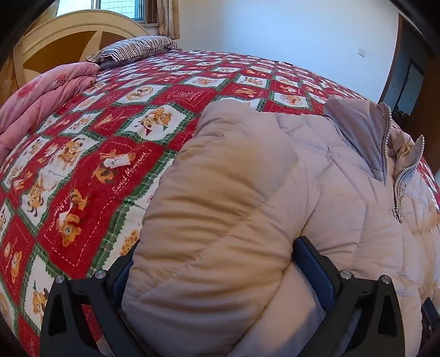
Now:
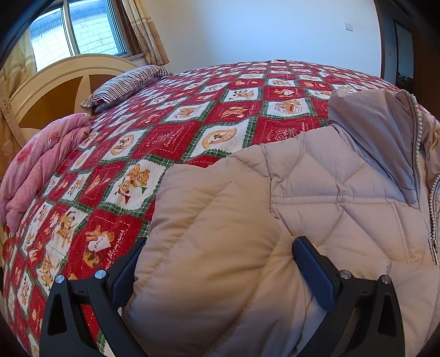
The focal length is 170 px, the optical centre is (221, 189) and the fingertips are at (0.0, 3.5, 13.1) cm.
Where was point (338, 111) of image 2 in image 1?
[332, 110]
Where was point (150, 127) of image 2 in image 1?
[169, 85]
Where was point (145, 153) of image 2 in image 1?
[166, 102]
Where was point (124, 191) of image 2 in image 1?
[146, 124]
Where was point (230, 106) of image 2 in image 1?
[242, 87]
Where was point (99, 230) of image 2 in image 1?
[115, 153]
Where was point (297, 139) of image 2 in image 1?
[300, 116]
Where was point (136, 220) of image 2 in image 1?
[159, 147]
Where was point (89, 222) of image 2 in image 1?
[103, 146]
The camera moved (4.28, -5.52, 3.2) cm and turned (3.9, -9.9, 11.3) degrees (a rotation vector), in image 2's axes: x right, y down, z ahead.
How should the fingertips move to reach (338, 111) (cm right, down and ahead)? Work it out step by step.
In image 1: (332, 110)
Lens distortion: too large to triangulate
Depth ≈ 14.1 cm
Right of the camera ≈ 13.0 cm
Down from the camera ≈ -8.7 cm
From the fingertips = (right, down, depth) − fingertips = (13.0, -8.7, 14.1) − (0.0, 3.5, 13.1) = (13.0, -12.2, 1.0) cm
Between the fingers? no
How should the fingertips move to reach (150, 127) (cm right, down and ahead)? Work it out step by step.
In image 1: (169, 85)
Lens distortion: too large to triangulate
Depth ≈ 28.7 cm
Right of the camera ≈ -13.5 cm
Down from the camera ≈ -11.8 cm
From the fingertips = (right, down, depth) − fingertips = (-13.5, -11.8, 28.7) − (0.0, 3.5, 13.1) = (-13.5, -15.3, 15.6) cm
Between the fingers? no
